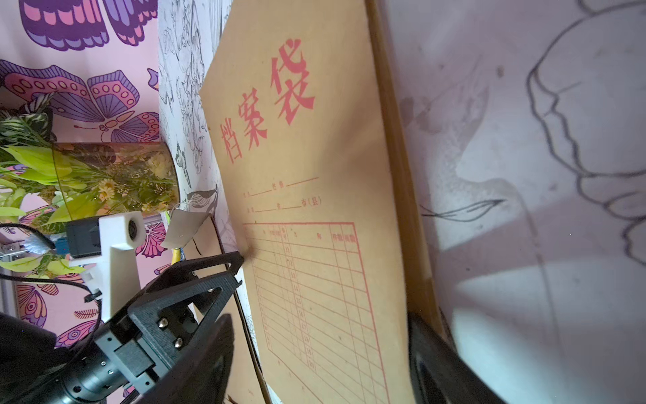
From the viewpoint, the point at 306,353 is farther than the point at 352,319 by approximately 5.3 centimeters.
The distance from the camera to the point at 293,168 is 15.1 centimeters.
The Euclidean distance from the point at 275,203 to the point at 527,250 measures 14.9 centimeters.
